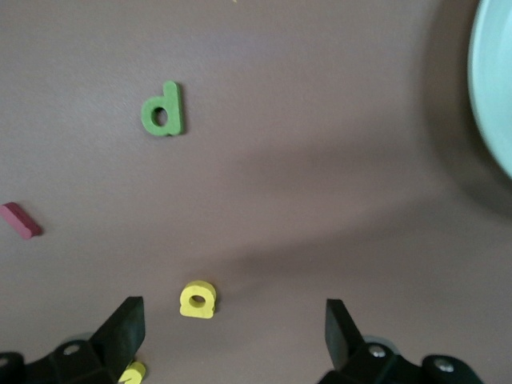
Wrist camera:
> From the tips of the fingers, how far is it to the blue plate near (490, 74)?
7.6 inches.
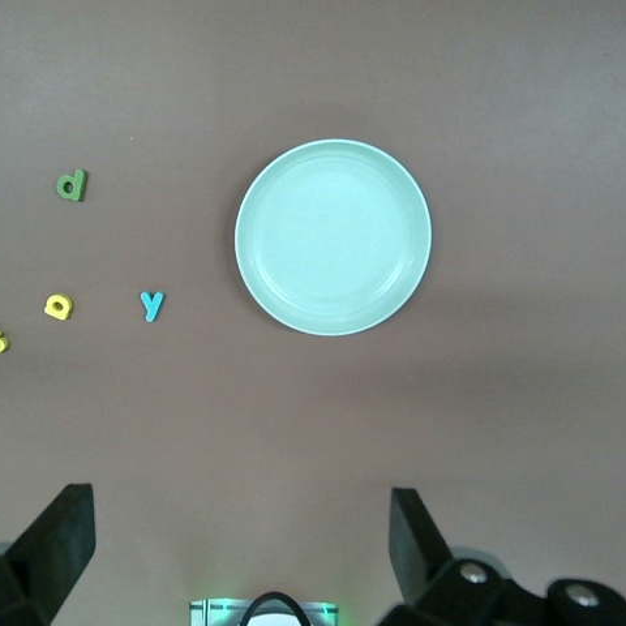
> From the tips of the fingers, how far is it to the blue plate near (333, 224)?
15.8 inches.
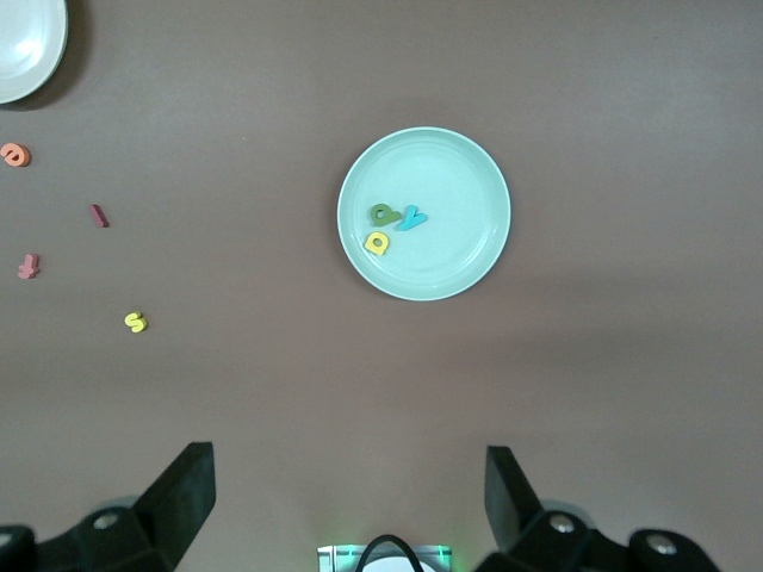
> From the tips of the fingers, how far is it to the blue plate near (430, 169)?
16.8 inches.
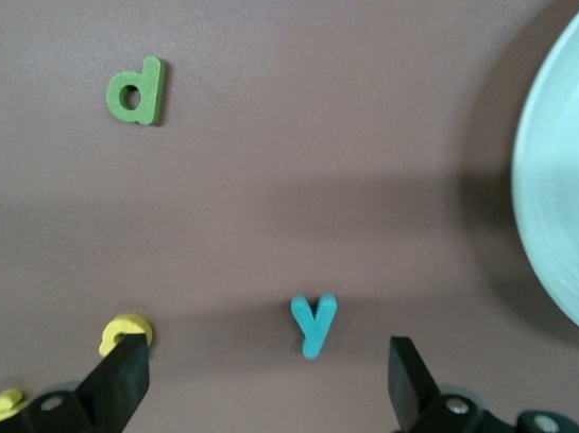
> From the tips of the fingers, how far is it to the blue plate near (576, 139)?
6.7 inches.
